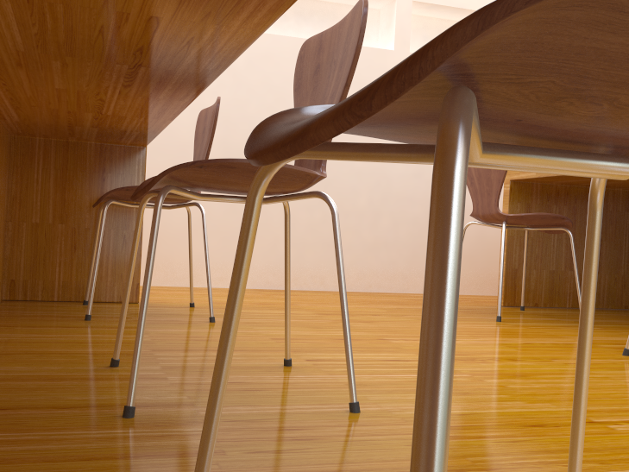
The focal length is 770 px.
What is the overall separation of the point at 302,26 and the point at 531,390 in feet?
9.17

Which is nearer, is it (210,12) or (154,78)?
(210,12)

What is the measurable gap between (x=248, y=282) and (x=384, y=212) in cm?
77

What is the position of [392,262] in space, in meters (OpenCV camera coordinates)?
(0.39, 0.13, 3.83)

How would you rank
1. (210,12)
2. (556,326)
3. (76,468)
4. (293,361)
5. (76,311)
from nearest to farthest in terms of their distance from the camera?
(76,468), (210,12), (293,361), (76,311), (556,326)

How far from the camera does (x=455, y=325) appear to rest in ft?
0.84

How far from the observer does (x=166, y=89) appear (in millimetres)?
1531

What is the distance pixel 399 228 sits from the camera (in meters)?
3.84

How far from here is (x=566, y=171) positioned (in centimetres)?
47

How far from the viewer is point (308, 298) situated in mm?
3247

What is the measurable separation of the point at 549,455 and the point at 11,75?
46.0 inches

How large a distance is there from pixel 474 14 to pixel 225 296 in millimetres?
2948

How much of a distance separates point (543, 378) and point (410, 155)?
51.5 inches

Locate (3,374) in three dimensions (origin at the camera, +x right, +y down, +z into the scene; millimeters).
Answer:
(-564, 252, 1389)

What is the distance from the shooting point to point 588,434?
1.18 m

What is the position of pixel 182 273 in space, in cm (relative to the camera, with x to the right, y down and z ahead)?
(-61, 17, 352)

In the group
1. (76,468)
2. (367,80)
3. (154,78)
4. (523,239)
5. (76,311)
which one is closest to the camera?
(76,468)

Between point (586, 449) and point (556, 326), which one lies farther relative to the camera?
point (556, 326)

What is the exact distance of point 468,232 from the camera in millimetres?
3959

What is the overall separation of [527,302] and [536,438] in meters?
2.35

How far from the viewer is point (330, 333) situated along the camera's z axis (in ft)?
7.17

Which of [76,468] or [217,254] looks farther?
[217,254]

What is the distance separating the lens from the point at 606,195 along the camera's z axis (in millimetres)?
3516
